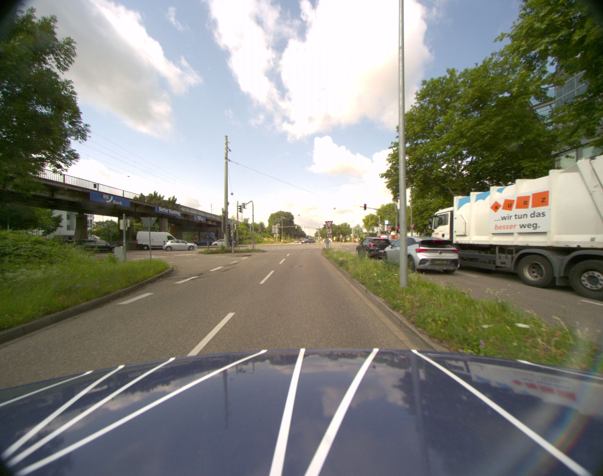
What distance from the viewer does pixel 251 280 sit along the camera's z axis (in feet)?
29.3

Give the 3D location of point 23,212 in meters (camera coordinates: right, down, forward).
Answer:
(-47.27, -4.27, 37.36)

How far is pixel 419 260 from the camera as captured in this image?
818 centimetres

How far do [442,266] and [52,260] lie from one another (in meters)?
16.8

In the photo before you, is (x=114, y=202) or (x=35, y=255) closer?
(x=35, y=255)

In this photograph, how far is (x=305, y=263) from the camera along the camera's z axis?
46.5 ft

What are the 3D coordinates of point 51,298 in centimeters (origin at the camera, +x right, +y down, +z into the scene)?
(-598, 146, 521)

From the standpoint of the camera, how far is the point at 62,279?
24.6 feet

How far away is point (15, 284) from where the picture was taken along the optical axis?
22.7 feet

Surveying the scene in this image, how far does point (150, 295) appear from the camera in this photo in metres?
6.91

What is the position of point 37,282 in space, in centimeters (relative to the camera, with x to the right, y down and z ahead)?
(-775, 132, 642)

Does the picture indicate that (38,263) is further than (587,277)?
Yes

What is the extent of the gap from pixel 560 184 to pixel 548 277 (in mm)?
3567

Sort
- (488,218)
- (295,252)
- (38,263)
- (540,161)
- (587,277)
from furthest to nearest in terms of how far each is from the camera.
(295,252)
(540,161)
(38,263)
(488,218)
(587,277)

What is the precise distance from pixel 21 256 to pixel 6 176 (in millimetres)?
4044

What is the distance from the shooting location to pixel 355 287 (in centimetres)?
662

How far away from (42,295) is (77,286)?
5.09ft

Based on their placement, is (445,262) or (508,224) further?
(508,224)

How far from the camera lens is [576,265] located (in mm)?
5574

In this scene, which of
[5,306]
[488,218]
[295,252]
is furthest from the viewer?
[295,252]

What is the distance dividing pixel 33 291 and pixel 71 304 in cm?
103

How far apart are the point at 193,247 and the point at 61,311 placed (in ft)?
84.0

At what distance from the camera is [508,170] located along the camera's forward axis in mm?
18617
